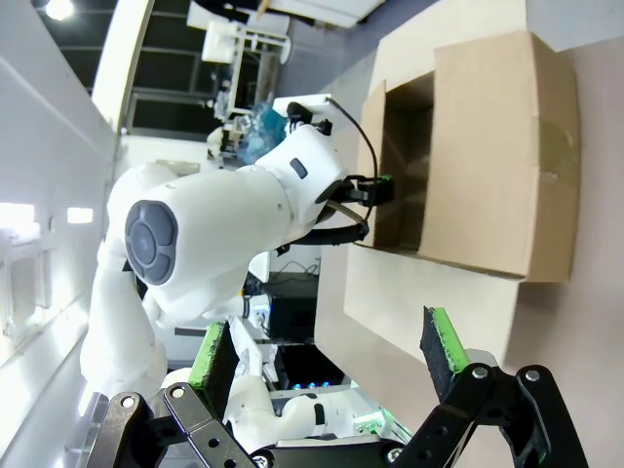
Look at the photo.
Compute the depth difference, the point at column 170, row 51 minus the point at column 84, row 401. [feet] Roughly is fine. Digits only.
5
Compute the depth difference, the point at column 72, row 151 minus the box near column 497, row 146. [feet] Roughly is fine. Digits only.
10
Compute the depth difference, the point at column 48, row 43 minus the point at column 275, row 430. [feet] Roughly is fine. Digits only.
5
